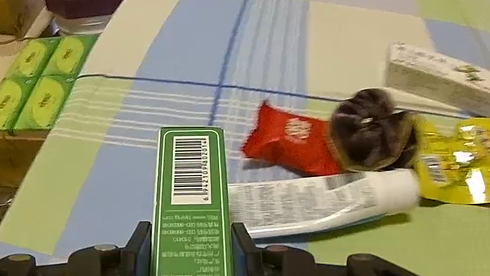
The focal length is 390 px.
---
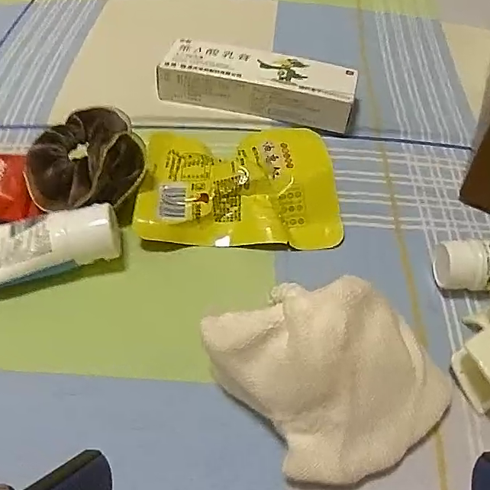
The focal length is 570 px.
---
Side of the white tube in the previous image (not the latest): right.
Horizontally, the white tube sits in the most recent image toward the left.
